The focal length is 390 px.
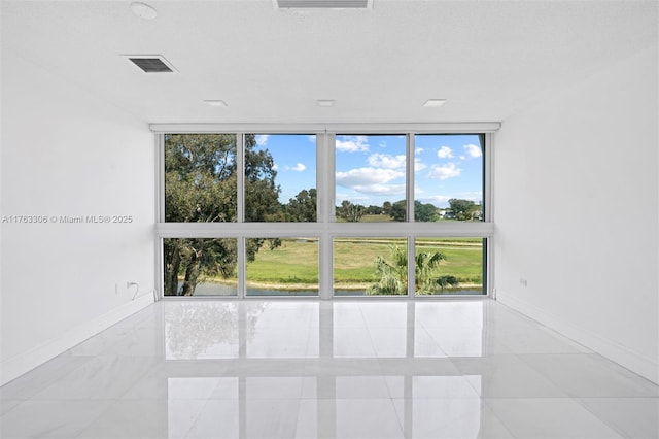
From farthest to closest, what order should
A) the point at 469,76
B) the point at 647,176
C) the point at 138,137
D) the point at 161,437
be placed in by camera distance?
the point at 138,137 > the point at 469,76 > the point at 647,176 > the point at 161,437

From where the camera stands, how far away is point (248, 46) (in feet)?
10.4

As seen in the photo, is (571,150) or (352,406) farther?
(571,150)

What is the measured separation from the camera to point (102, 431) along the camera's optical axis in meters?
2.45

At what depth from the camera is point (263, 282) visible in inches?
247

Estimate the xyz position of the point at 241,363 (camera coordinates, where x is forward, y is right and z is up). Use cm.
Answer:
(353, -80, -130)

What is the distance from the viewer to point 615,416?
2.61 meters

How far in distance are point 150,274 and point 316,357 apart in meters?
3.51

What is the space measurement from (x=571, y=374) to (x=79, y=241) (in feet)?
16.1

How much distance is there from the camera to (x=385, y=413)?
2.65 m

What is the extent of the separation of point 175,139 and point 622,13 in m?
5.73

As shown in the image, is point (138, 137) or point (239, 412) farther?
point (138, 137)

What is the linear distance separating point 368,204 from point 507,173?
2110 millimetres

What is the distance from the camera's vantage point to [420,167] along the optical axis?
20.6 feet

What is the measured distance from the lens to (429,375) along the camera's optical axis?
3.26 m

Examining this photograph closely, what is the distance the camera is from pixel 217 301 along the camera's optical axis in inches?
238

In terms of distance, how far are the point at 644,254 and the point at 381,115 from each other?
336cm

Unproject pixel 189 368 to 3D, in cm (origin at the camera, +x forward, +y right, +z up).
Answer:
(342, -123, -131)

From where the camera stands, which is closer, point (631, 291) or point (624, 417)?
point (624, 417)

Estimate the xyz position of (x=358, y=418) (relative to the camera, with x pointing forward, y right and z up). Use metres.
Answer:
(2.58, 0.19, -1.32)

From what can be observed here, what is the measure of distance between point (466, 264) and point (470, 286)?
37cm

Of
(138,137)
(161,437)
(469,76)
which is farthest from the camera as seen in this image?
(138,137)

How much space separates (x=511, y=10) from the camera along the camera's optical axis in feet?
8.59
